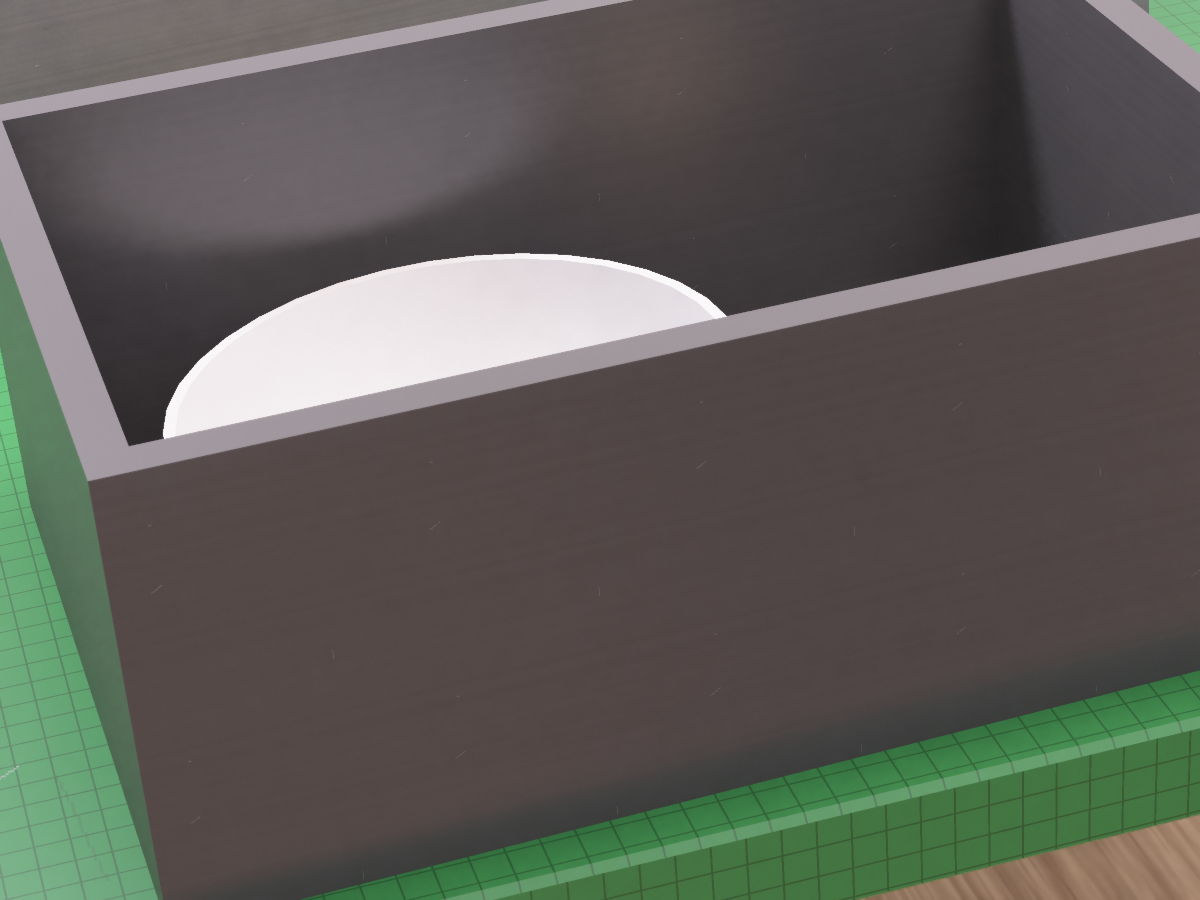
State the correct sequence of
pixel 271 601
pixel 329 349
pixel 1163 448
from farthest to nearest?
1. pixel 329 349
2. pixel 1163 448
3. pixel 271 601

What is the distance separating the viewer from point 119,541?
65.6cm

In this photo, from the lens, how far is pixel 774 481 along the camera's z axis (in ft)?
2.299

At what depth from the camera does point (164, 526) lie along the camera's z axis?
0.657 metres

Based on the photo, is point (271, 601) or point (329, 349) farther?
point (329, 349)

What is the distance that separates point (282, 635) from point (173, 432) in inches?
4.55

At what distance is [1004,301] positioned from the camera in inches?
27.43

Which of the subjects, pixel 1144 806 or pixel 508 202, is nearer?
pixel 1144 806

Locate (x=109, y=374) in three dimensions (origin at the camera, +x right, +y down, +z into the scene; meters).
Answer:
(-0.133, -0.021, 0.850)

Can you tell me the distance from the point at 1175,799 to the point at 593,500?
0.572ft

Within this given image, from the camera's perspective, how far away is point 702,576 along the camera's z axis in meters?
0.707

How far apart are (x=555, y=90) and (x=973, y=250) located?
0.145m

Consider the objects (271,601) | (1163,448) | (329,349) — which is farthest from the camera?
(329,349)

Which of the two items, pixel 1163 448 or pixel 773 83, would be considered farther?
pixel 773 83

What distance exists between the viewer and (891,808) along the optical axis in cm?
73.4

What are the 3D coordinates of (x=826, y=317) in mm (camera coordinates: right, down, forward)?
(50, -29, 685)

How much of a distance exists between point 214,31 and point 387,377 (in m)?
0.166

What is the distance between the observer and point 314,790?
702 mm

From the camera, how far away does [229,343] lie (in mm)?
818

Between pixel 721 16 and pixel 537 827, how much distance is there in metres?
0.248

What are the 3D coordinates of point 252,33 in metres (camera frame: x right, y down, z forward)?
(-0.107, -0.128, 0.961)

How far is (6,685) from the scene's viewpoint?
798 millimetres

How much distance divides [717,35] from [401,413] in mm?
235
